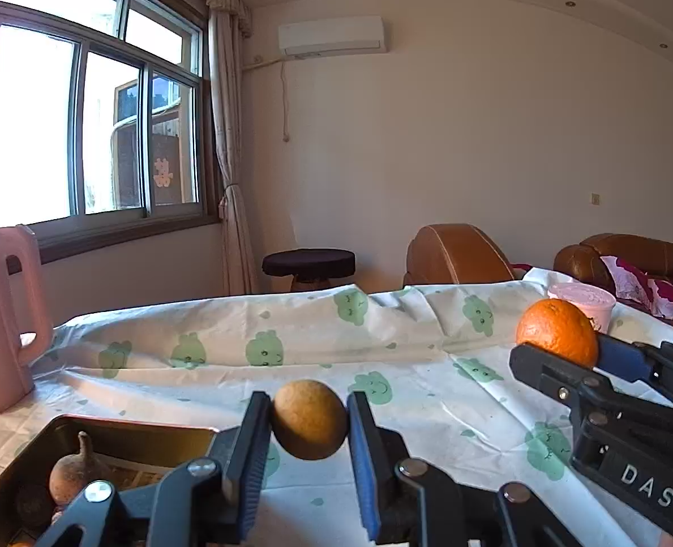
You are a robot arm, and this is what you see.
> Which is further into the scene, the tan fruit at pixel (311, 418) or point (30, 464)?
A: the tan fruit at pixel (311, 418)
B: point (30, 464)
B: point (30, 464)
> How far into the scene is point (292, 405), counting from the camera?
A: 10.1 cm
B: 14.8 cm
A: 10.1 cm
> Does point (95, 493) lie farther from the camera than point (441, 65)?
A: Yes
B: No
B: No
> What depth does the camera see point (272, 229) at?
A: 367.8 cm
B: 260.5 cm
B: 260.5 cm
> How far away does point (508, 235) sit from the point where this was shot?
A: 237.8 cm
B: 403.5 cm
A: 237.8 cm
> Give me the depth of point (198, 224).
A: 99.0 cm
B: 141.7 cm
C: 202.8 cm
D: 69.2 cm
C: 202.8 cm
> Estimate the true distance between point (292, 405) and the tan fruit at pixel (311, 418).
0.7 cm
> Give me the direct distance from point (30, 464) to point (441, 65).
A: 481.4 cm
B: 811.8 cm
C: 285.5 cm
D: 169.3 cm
C: 285.5 cm
